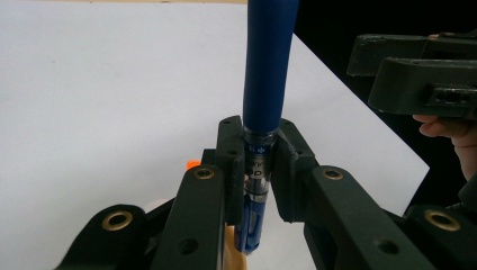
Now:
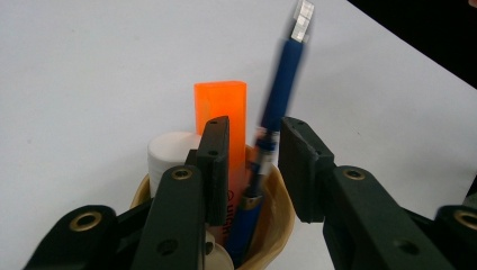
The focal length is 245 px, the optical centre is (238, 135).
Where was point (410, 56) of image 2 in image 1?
[358, 108]
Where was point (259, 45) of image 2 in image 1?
[231, 89]
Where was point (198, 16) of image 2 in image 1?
[177, 55]
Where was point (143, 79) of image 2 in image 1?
[120, 117]
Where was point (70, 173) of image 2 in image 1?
[39, 213]
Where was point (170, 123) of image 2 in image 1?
[142, 164]
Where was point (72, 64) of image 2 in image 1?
[49, 97]
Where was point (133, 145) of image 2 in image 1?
[105, 185]
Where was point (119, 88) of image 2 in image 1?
[96, 125]
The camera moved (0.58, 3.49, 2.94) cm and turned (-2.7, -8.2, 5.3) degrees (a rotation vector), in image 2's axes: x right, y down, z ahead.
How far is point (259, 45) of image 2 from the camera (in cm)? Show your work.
Same point in image 1: (231, 89)
Lens distortion: small
With the camera's turn undone = (231, 89) rotated by (2.7, 8.2, -5.3) degrees = (261, 76)
Disparity in y = 76 - 45 = 31 px
Pixels from centre = 76 - 135 = -59 px
Depth = (focal length · move down - pixels from centre · move ahead) / disparity = (245 · 3.49 - (-59) · 2.94) / 31 = (855.05 - (-173.46)) / 31 = 1028.51 / 31 = 33.2 cm
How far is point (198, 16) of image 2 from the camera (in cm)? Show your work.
Same point in image 1: (177, 55)
Lens distortion: small
With the camera's turn undone = (177, 55) rotated by (2.7, 8.2, -5.3) degrees = (205, 49)
Disparity in y = 49 - 16 = 33 px
Pixels from centre = 49 - 135 = -86 px
Depth = (focal length · move down - pixels from centre · move ahead) / disparity = (245 · 3.49 - (-86) · 2.94) / 33 = (855.05 - (-252.84)) / 33 = 1107.89 / 33 = 33.6 cm
